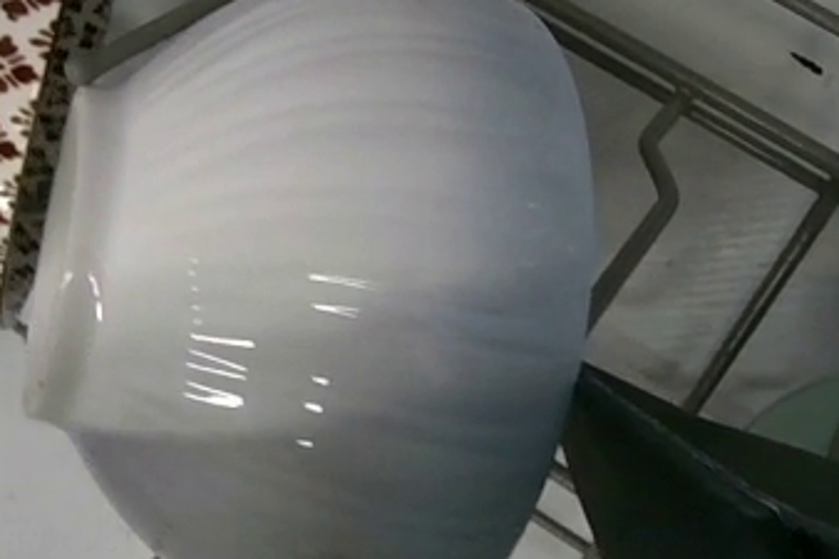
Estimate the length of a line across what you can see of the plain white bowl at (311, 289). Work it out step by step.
Physical size ≈ 7.2 cm
Edges: (49, 234), (582, 342)
Apparent size = √((582 − 49)² + (342 − 234)²) = 544 px
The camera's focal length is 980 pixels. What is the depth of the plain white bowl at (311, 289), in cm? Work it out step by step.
Distance = focal length × physical size / apparent size = 980 × 7.2 / 544 = 13.0 cm
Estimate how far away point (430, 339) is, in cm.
12.6
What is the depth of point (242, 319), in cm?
12.3
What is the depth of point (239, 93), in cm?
12.8
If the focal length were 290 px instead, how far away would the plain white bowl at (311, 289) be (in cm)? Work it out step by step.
Distance = focal length × physical size / apparent size = 290 × 7.2 / 544 = 3.8 cm
